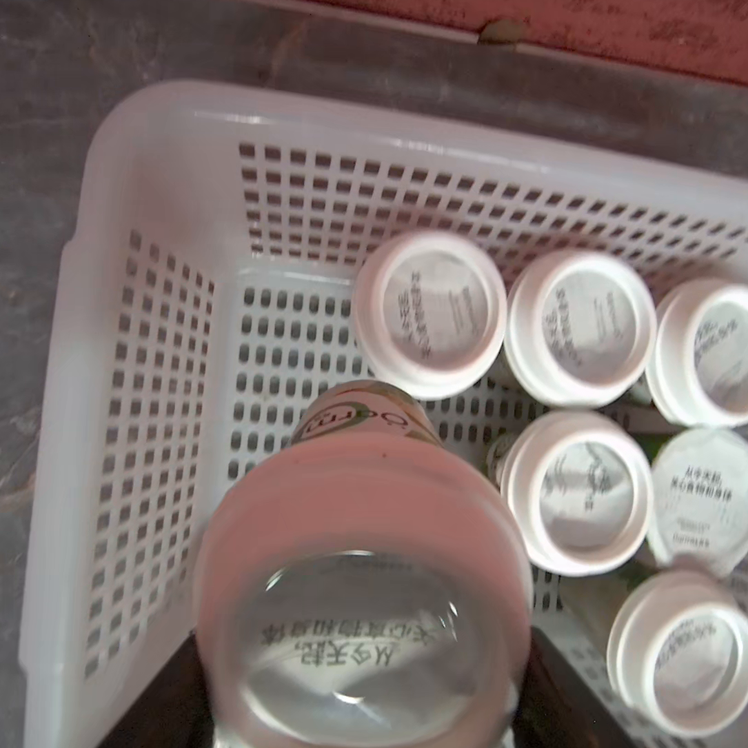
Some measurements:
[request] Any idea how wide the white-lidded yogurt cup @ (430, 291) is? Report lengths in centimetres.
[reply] 7.0 centimetres
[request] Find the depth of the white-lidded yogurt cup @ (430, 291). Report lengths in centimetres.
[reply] 21.6 centimetres
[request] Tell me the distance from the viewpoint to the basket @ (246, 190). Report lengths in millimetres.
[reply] 201 millimetres
